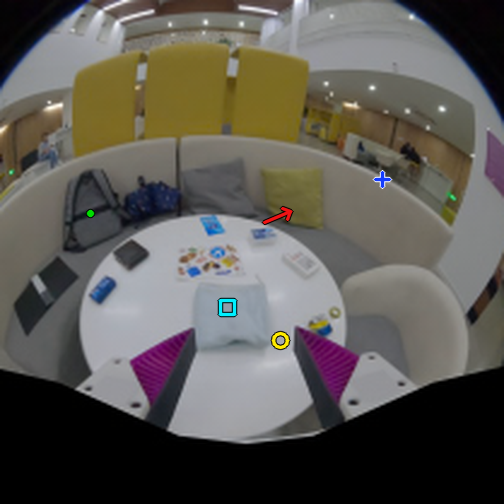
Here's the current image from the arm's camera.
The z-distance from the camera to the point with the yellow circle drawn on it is 19.7 inches.
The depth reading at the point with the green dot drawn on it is 37.8 inches.
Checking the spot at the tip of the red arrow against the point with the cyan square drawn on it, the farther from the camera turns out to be the spot at the tip of the red arrow.
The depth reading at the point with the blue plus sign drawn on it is 43.1 inches.
